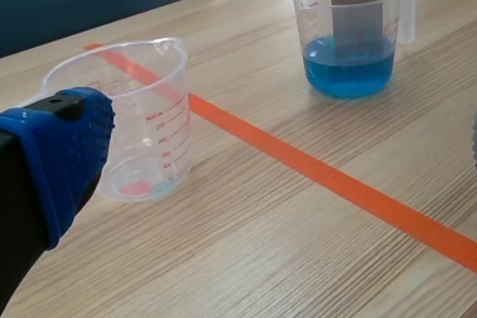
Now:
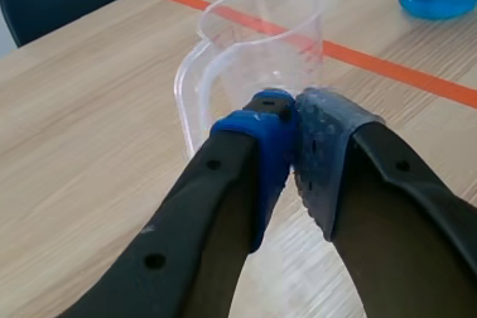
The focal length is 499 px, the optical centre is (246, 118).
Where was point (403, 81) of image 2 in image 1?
[284, 162]
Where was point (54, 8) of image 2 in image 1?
out of view
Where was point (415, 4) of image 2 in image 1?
[319, 80]
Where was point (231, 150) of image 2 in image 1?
on the gripper
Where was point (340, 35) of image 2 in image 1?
[238, 105]
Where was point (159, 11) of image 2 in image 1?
hidden
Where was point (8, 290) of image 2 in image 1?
out of view
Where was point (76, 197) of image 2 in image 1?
out of view
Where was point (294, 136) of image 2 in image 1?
on the gripper
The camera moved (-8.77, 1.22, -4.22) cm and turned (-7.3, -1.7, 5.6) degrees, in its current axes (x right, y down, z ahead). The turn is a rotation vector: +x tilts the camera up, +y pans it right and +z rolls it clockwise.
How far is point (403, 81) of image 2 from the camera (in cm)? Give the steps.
In image 1: (284, 162)
Lens distortion: small
With the camera's turn undone = (284, 162) rotated by (7.3, 1.7, -5.6) degrees = (300, 94)
Shift in x = 300 - 403 = -103 px
Pixels from centre = 300 - 246 = 54 px
Depth = (focal length * move right - pixels from centre * move ahead) / shift = (499 * (-8.77) - 54 * (-4.22)) / (-103) = (-4376.23 - (-227.88)) / (-103) = -4148.35 / (-103) = 40.3 cm
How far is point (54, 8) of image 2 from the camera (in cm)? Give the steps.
In image 1: out of view, so can't triangulate
Estimated depth ≈ 70.5 cm
